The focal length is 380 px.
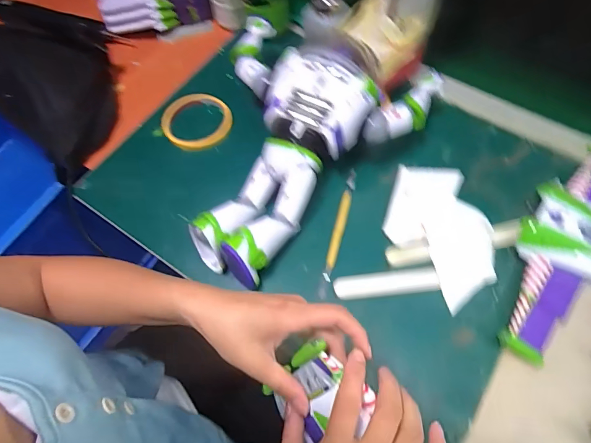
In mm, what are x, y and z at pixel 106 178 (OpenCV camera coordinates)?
(-245, -56, 498)

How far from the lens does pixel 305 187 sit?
42.9 cm

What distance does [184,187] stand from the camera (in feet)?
1.626

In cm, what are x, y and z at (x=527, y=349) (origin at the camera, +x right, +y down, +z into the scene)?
(23.0, 12.7, 38.1)

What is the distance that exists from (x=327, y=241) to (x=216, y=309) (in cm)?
18.9

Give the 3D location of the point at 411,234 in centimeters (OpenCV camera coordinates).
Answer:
(13.4, 1.5, 44.4)

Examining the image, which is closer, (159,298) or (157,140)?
(159,298)

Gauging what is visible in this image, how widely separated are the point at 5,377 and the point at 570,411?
0.464m

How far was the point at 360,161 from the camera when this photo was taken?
496 millimetres

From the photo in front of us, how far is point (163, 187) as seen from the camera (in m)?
0.492

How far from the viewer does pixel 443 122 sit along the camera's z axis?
1.671 ft

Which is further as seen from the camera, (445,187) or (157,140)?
(157,140)

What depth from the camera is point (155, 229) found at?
458mm

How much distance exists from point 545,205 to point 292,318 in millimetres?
321

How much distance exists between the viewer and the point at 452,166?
487 mm

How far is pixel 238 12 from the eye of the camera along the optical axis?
1.907ft

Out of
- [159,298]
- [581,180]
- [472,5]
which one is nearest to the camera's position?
[159,298]

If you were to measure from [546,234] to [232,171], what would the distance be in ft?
1.226

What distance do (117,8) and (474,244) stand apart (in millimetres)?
613

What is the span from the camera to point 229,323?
0.287 metres

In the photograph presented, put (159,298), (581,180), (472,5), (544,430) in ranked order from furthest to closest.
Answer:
(472,5)
(581,180)
(544,430)
(159,298)

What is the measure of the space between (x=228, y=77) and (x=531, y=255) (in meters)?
0.456

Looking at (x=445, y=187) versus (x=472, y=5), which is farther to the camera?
(x=472, y=5)
